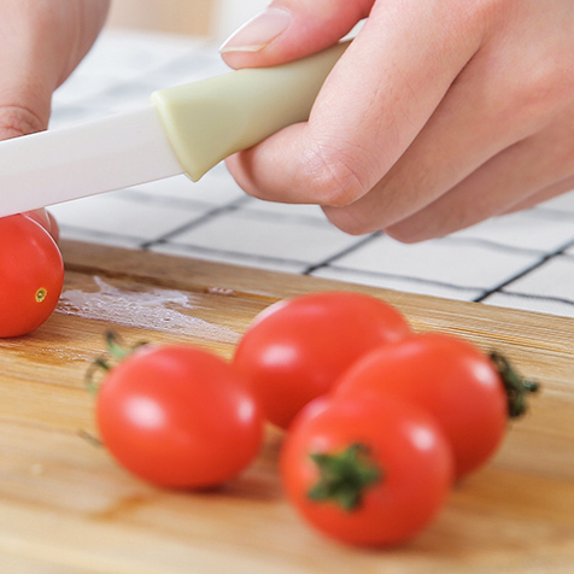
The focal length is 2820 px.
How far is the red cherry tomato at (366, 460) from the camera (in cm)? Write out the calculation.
Endpoints: (280, 469), (454, 469)
Actual size ≈ 3.1 cm
Size in the image = 454 − 280 = 174 px
Distance = focal length × actual size ÷ size in the image = 2820 × 3.1 ÷ 174 = 50.2 cm
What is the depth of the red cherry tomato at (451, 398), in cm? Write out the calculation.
Endpoints: (361, 357), (495, 452)
Actual size ≈ 3.1 cm
Size in the image = √((495 − 361)² + (452 − 357)²) = 164 px
Distance = focal length × actual size ÷ size in the image = 2820 × 3.1 ÷ 164 = 53.3 cm
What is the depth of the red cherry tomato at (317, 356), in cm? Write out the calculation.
Endpoints: (264, 415), (399, 312)
Actual size ≈ 3.3 cm
Size in the image = √((399 − 264)² + (415 − 312)²) = 170 px
Distance = focal length × actual size ÷ size in the image = 2820 × 3.3 ÷ 170 = 54.7 cm
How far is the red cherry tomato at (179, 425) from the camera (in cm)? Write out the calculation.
Endpoints: (96, 417), (263, 417)
Actual size ≈ 3.2 cm
Size in the image = 263 − 96 = 167 px
Distance = focal length × actual size ÷ size in the image = 2820 × 3.2 ÷ 167 = 54.0 cm
